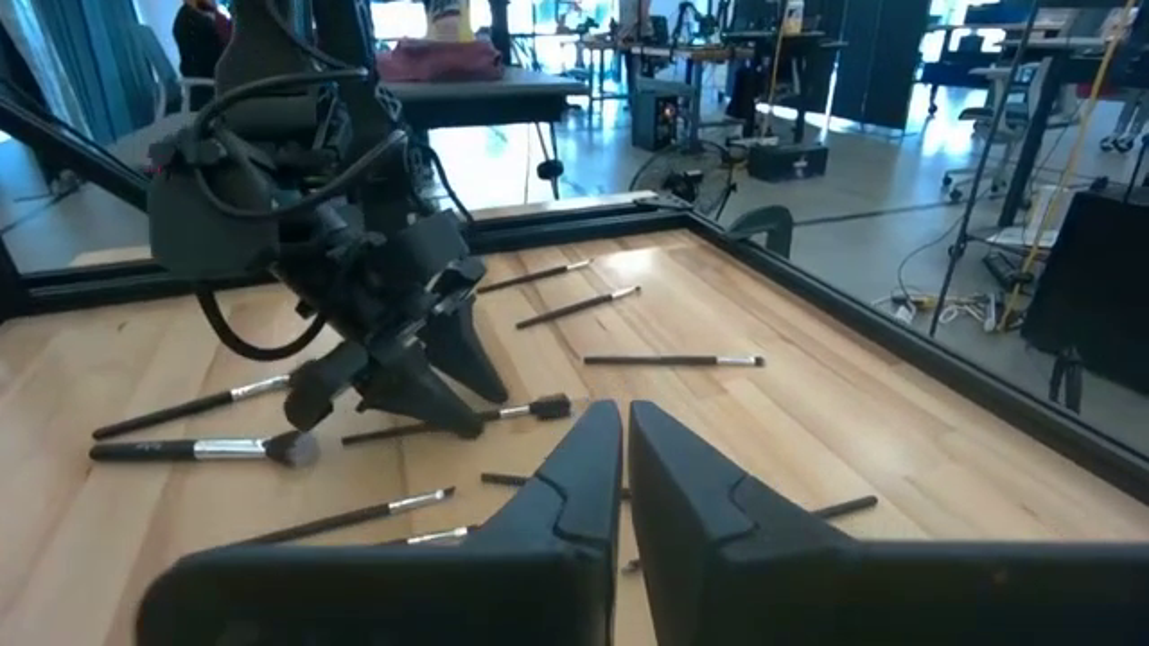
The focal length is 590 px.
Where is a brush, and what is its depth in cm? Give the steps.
Location: (289, 449)
Endpoints: (90, 449), (318, 449)
Size in pixels = 318 - 90 = 228 px
True size ≈ 14.4 cm
Depth = focal length × true size / size in pixels = 590 × 14.4 / 228 = 37.3 cm
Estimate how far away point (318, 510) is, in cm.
32.6
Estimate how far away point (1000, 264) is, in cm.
253.4
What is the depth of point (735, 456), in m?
0.36
